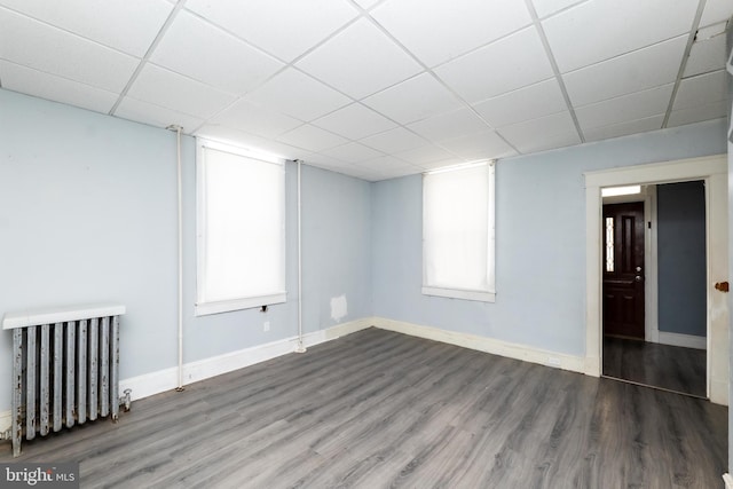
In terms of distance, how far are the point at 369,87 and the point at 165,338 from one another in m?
3.03

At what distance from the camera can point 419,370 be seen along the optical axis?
11.8 ft

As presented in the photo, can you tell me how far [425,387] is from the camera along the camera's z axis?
3156mm

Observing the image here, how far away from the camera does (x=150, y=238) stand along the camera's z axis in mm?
3002

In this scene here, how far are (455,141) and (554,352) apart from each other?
2750 millimetres

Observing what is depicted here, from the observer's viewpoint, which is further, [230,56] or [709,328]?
[709,328]

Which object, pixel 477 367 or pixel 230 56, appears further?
pixel 477 367

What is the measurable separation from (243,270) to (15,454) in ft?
7.09

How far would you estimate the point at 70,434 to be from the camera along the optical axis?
91.7 inches

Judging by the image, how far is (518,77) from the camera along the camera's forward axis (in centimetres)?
215

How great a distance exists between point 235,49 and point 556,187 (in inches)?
142

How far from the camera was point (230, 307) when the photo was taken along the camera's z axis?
3.57 meters

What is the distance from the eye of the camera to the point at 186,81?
222 cm

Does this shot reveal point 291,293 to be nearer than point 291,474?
No

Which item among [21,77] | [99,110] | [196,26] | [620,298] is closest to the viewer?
[196,26]

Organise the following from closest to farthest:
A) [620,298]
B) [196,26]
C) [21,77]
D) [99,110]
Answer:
[196,26] → [21,77] → [99,110] → [620,298]

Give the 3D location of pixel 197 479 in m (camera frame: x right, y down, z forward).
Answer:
(-1.03, 1.44, 1.89)

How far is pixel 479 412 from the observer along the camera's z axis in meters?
2.67

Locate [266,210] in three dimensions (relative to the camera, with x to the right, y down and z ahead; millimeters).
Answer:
(-1281, -439, 3943)

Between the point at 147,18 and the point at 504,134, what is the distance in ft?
10.00

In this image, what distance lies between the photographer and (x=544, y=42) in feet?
5.90

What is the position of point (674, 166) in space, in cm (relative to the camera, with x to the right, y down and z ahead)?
(302, -77, 303)

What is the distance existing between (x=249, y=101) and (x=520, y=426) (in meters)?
3.42
